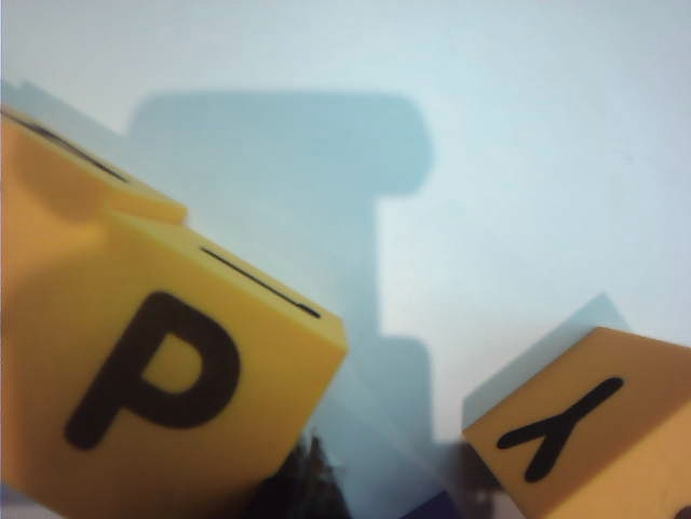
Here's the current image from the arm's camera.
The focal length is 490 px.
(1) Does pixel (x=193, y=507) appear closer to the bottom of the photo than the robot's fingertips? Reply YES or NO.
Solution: YES
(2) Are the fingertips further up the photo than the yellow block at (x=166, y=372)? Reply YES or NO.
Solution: NO
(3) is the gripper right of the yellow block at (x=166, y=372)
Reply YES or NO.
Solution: YES
